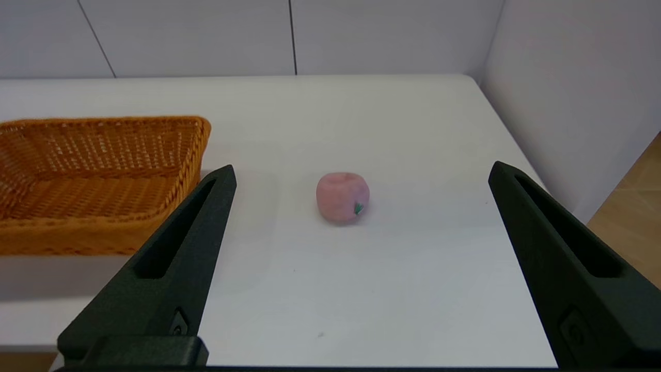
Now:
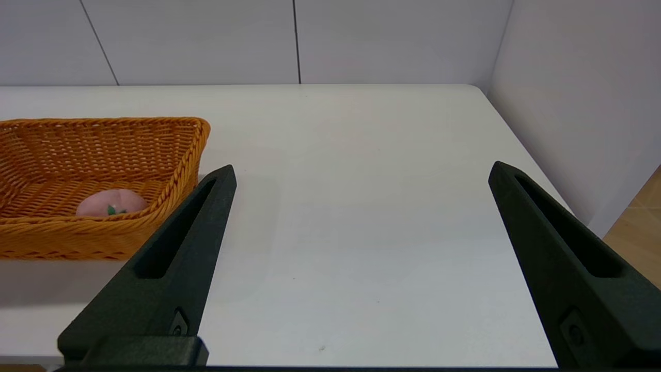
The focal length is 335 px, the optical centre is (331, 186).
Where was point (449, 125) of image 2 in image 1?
[442, 117]
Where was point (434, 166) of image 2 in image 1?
[426, 159]
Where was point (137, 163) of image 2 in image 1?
[141, 160]
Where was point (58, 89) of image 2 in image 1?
[55, 83]
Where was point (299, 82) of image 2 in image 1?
[295, 73]
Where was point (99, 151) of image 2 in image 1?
[103, 149]
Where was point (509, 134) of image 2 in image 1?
[500, 126]
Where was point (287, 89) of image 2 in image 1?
[283, 80]
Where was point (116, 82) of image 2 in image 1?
[113, 75]
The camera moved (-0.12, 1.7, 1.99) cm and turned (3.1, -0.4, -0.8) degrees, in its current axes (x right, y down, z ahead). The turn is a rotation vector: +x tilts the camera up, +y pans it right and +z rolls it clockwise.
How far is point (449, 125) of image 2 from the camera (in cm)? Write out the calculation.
Match in image 1: (442, 117)
Lens distortion: small
Without the rotation = (442, 117) rotated by (-3.1, 0.4, 0.8) degrees = (444, 137)
Disparity in y = 137 − 125 = 12 px
Pixels from centre = 137 − 186 = -49 px
Depth = (focal length × move down − pixels from centre × move ahead) / disparity = (335 × 1.7 − (-49) × 1.99) / 12 = (569.5 − (-97.51)) / 12 = 667.01 / 12 = 55.6 cm
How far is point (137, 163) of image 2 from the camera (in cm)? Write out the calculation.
Match in image 1: (141, 160)
Lens distortion: small
Without the rotation = (141, 160) rotated by (-3.1, 0.4, 0.8) degrees = (145, 176)
Disparity in y = 176 − 163 = 13 px
Pixels from centre = 176 − 186 = -10 px
Depth = (focal length × move down − pixels from centre × move ahead) / disparity = (335 × 1.7 − (-10) × 1.99) / 13 = (569.5 − (-19.9)) / 13 = 589.4 / 13 = 45.3 cm
